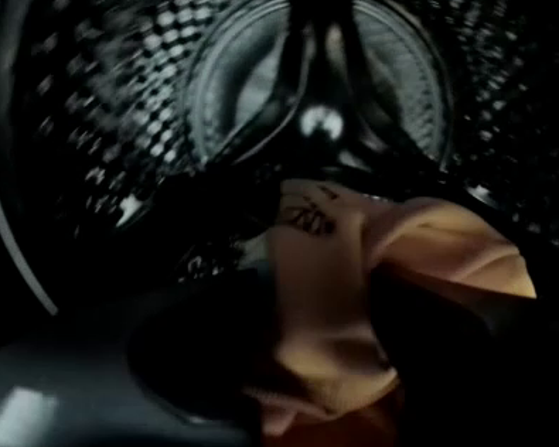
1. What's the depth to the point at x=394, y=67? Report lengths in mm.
Approx. 279 mm
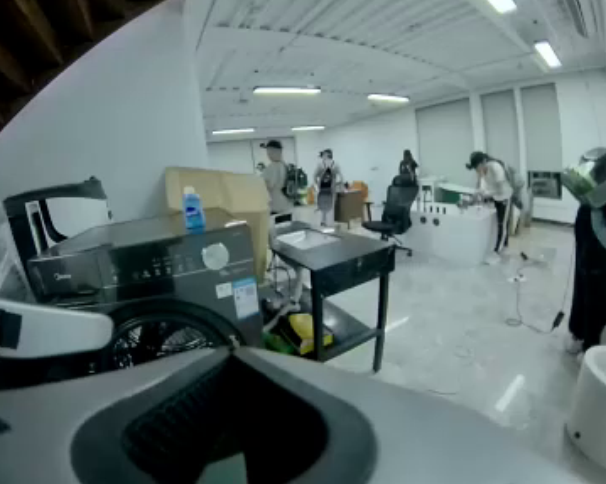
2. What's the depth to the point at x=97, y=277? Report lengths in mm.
Approx. 463 mm
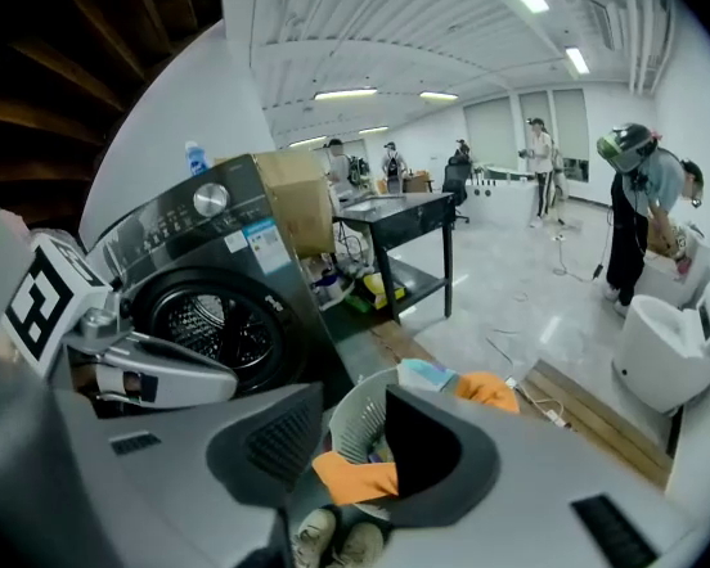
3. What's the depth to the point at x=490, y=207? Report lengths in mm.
Approx. 2556 mm
